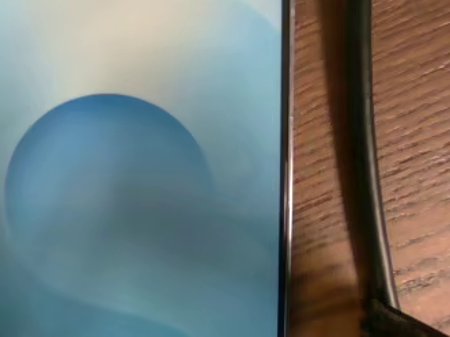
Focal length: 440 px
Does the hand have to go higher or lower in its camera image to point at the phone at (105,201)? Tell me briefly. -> Up from the camera's view.
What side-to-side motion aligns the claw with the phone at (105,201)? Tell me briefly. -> For the phone at (105,201): 0.4 in to the left.
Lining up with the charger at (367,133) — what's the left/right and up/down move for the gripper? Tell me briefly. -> You'd go 1.8 in to the right and 1.5 in up.
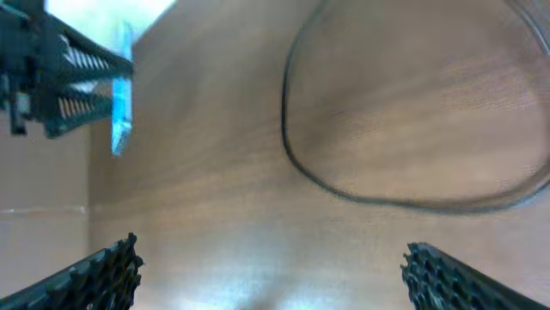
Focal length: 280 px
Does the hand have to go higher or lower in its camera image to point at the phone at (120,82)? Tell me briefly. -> Up from the camera's view.
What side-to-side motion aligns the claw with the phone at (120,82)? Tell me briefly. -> For the phone at (120,82): 6.2 in to the left.
